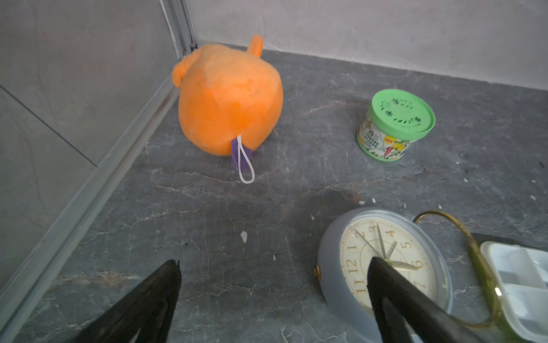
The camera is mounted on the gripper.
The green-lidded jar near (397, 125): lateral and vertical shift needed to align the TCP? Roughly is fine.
Right by 13 centimeters / up by 3 centimeters.

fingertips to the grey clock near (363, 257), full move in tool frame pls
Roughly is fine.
Right by 6 centimeters / down by 3 centimeters / forward by 3 centimeters.

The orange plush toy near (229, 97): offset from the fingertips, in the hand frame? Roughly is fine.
Left by 4 centimeters / up by 6 centimeters / forward by 11 centimeters.

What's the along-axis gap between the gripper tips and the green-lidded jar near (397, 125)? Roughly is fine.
About 13 centimeters.

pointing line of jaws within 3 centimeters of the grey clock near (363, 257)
Nope.

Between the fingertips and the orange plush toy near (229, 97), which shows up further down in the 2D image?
The fingertips.

